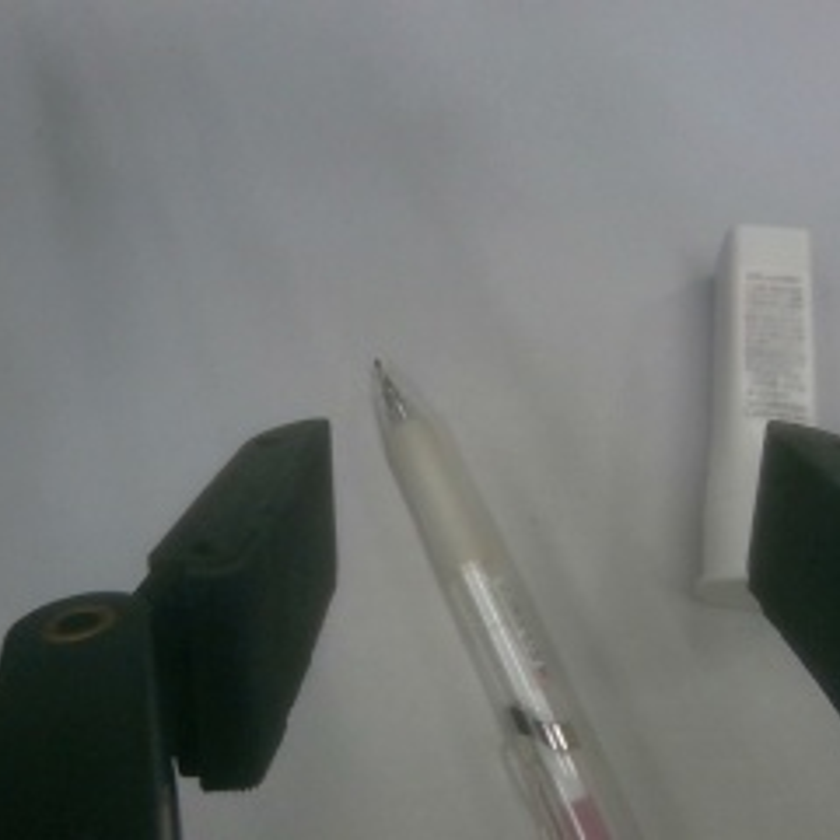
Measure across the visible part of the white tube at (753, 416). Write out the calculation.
Physical span ≈ 2.1 cm
Opposite edges: (713, 414), (814, 420)
Span in the image = √((814 - 713)² + (420 - 414)²) = 101 px
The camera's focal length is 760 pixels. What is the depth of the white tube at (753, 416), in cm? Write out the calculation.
Depth = focal length · physical span / span in the image = 760 · 2.1 / 101 = 15.8 cm
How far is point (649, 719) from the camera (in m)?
0.158
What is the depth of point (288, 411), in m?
0.193
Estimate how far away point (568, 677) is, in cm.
16.2
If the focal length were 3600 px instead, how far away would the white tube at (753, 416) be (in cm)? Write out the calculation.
Depth = focal length · physical span / span in the image = 3600 · 2.1 / 101 = 74.9 cm
